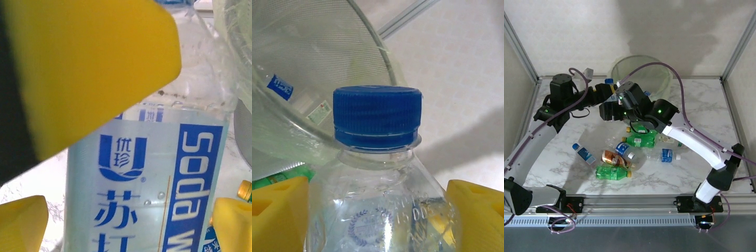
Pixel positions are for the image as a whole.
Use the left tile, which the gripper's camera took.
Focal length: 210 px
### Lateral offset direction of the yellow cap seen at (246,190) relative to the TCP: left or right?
My answer: right.

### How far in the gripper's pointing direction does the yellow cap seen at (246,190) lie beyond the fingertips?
17.9 cm more.

